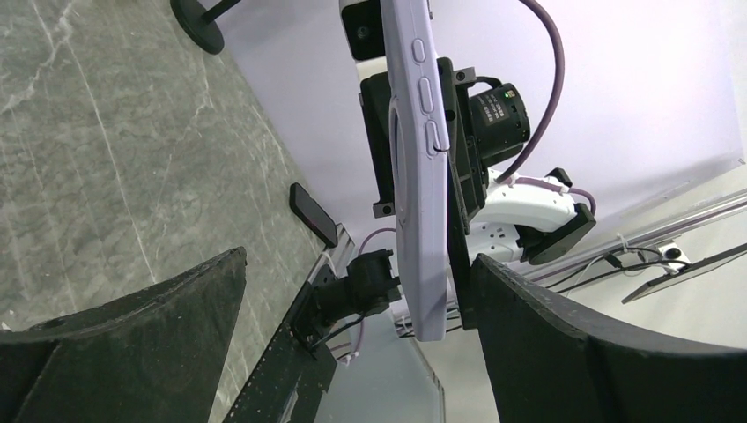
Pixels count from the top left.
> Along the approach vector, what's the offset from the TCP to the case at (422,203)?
10 mm.
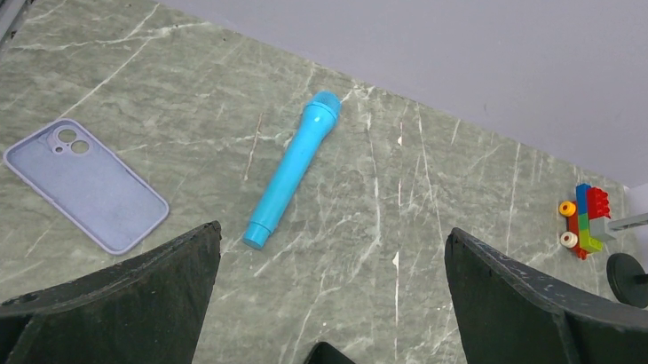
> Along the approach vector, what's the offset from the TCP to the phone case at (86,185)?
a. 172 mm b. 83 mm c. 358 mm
a
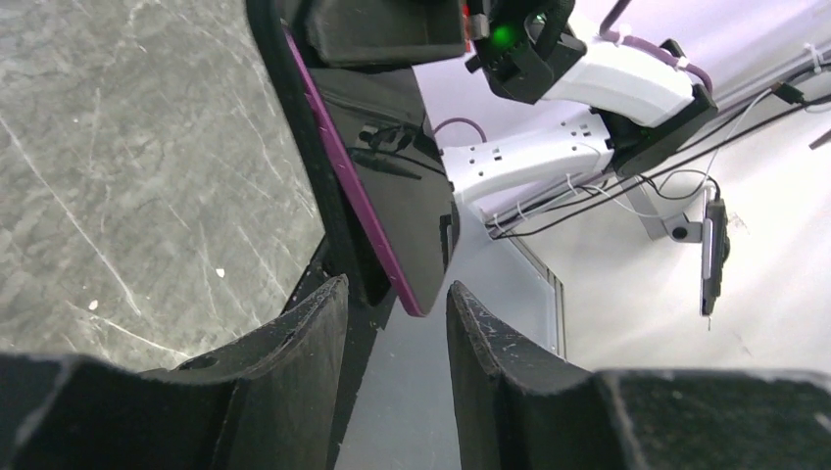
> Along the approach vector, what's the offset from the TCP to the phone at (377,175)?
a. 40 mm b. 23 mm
a
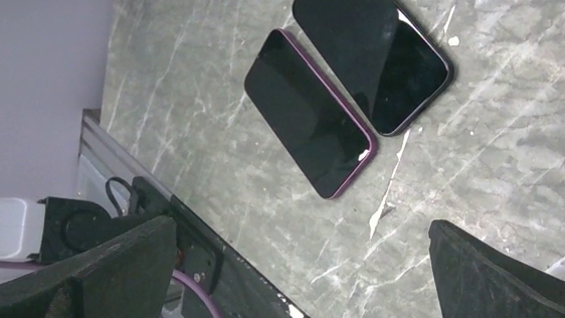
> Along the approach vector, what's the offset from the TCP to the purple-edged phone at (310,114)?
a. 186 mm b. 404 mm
a
